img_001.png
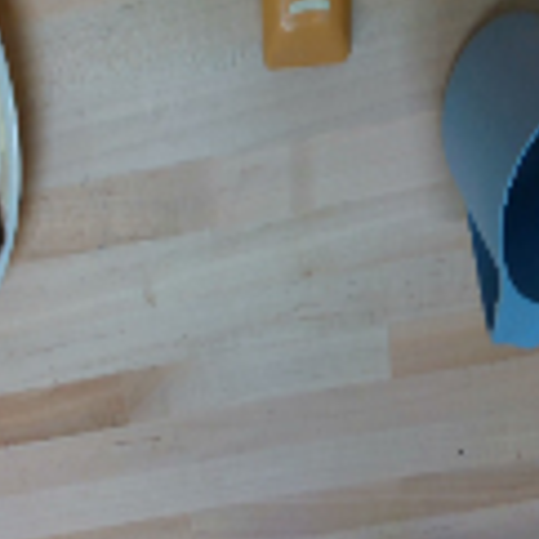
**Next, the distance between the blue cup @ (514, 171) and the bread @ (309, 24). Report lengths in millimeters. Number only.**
109

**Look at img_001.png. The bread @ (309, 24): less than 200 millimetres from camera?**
nope

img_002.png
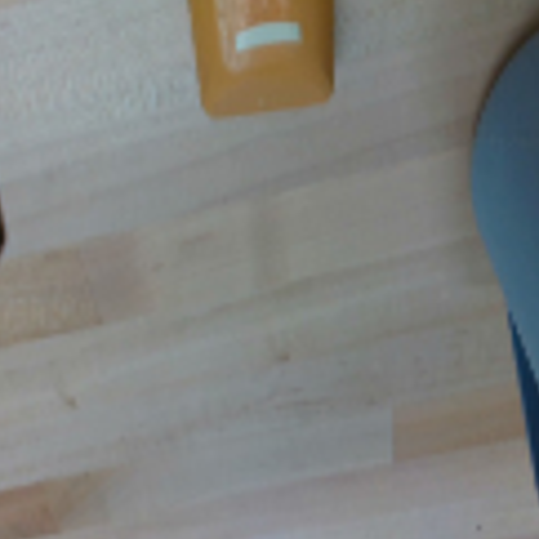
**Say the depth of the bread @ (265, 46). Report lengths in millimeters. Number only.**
160

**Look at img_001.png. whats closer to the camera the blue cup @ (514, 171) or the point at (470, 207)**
blue cup @ (514, 171)

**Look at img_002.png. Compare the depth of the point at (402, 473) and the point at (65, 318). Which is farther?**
point at (402, 473)

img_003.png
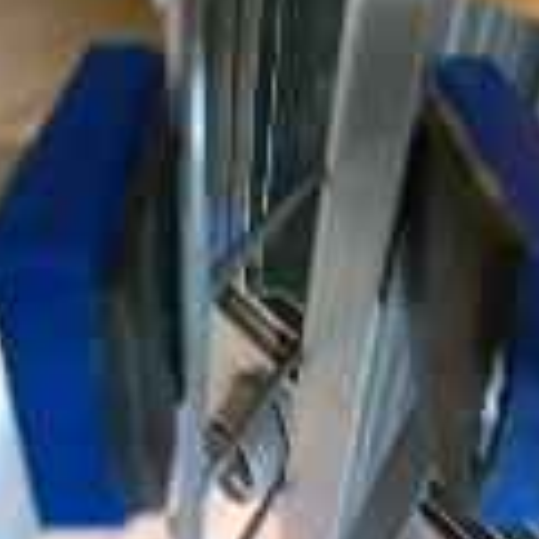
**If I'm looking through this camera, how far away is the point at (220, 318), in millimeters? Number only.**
260

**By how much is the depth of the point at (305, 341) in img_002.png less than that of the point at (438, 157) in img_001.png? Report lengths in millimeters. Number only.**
74

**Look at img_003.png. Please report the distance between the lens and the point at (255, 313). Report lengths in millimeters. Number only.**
250

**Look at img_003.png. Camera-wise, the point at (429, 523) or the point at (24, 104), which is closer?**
point at (24, 104)

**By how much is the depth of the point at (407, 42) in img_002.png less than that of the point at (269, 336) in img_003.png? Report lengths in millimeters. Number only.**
53

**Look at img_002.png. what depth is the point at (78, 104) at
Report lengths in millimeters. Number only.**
198

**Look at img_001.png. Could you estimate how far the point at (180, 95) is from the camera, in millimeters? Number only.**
314

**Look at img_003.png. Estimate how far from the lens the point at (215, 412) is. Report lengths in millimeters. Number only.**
251

